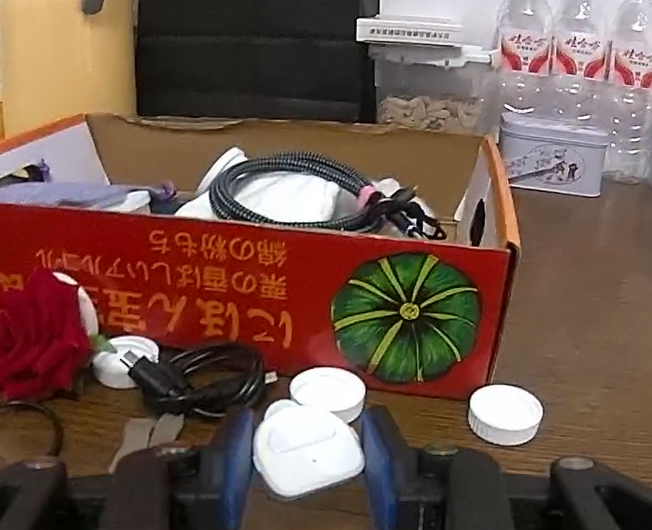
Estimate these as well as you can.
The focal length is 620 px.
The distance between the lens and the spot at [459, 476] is 3 inches.
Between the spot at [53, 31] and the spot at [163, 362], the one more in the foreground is the spot at [163, 362].
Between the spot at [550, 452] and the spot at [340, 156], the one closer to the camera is the spot at [550, 452].
